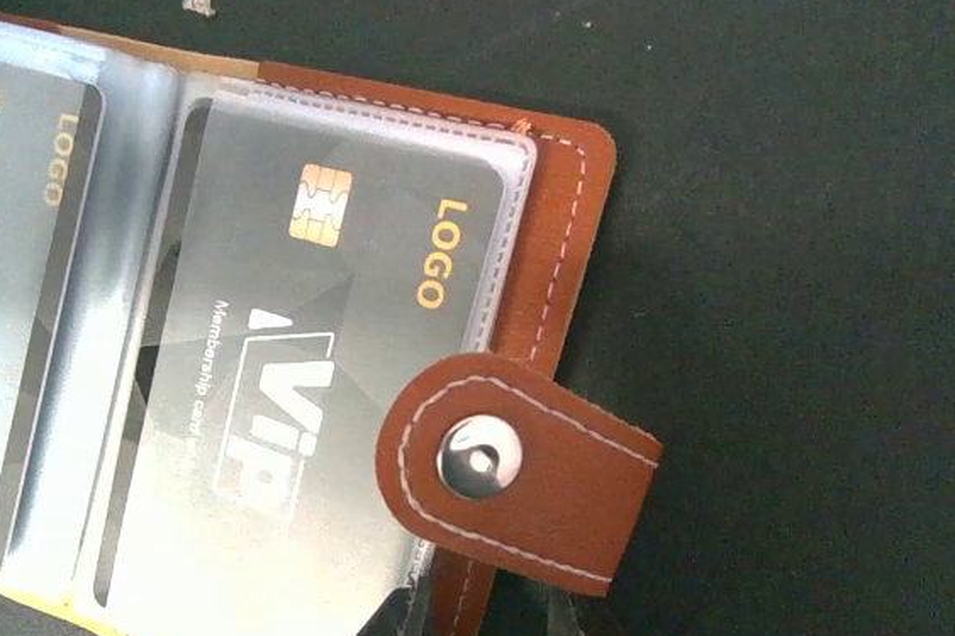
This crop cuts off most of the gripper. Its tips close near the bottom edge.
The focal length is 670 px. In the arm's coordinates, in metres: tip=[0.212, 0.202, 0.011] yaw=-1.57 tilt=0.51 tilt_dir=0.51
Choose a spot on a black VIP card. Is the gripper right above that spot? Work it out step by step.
Black VIP card: pixel (17, 129)
Where the gripper would land: (494, 618)
Offset right in the image ≈ -0.080 m
Offset up in the image ≈ 0.077 m
Image right, in the arm's axes = (cos(yaw), sin(yaw)) = (cos(-1.57), sin(-1.57)) = (0.001, -1.000)
Image up, in the arm's axes = (-sin(yaw), cos(yaw)) = (1.000, 0.001)
Move = offset right * image right + offset up * image up = -0.080 * (0.001, -1.000) + 0.077 * (1.000, 0.001) = (0.077, 0.080) m
Goal = tip + move = (0.212, 0.202) + (0.077, 0.080) = (0.289, 0.282) m
Length of the move = sqrt(0.077^2 + 0.080^2) = 0.111 m
Lined up (within 0.02 m)? 0.111 >= 0.02, so no
